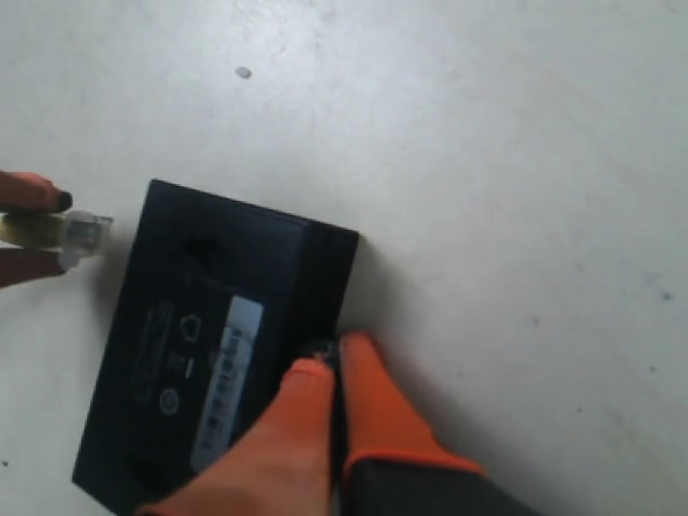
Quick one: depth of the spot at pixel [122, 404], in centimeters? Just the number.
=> 13
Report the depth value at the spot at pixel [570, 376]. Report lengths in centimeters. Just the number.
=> 11
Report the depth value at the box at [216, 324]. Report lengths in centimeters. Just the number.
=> 12
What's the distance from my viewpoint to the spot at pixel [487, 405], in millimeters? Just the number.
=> 114
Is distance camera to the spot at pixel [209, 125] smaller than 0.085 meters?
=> no
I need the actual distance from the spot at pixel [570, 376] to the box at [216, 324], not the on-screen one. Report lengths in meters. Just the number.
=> 0.07
